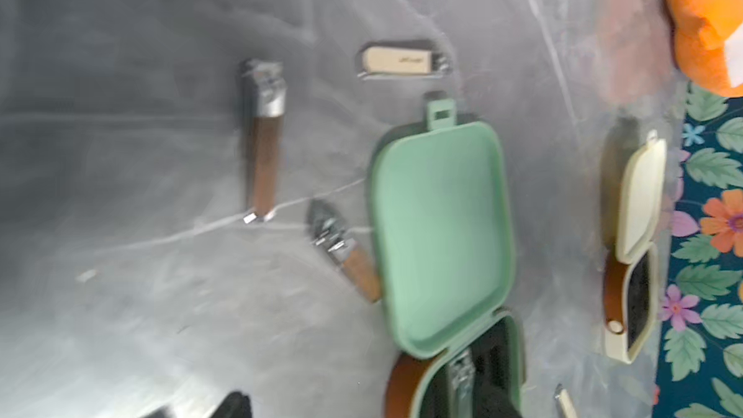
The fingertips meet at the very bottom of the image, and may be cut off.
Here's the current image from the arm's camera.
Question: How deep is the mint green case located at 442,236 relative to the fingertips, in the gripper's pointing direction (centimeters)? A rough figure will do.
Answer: Roughly 14 centimeters ahead of the tips.

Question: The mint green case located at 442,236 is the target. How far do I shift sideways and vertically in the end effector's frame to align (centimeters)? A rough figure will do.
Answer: You'd move 4 centimeters to the right and 5 centimeters down.

